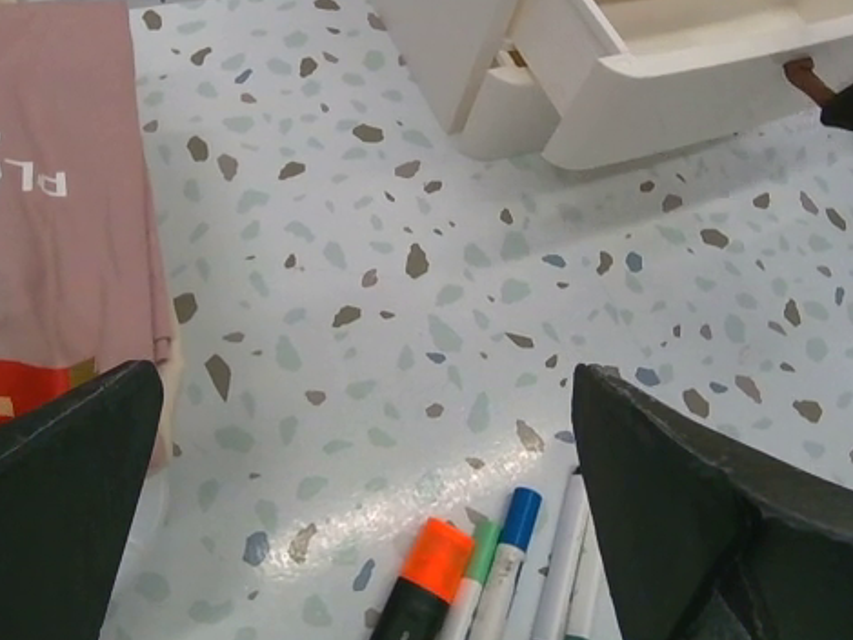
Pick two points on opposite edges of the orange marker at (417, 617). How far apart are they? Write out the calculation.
True span: about 2.8 cm
Endpoints: (386, 602), (440, 628)
Apparent span = sqrt((440 - 386)^2 + (628 - 602)^2) = 60 px
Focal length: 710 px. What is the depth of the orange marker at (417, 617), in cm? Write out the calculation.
Distance from the camera = focal length * true span / apparent span = 710 * 2.8 / 60 = 33.1 cm
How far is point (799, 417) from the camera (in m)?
0.436
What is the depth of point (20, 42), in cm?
31.9
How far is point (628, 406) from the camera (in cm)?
11.5
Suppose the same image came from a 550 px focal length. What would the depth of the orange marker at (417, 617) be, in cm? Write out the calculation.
Distance from the camera = focal length * true span / apparent span = 550 * 2.8 / 60 = 25.7 cm
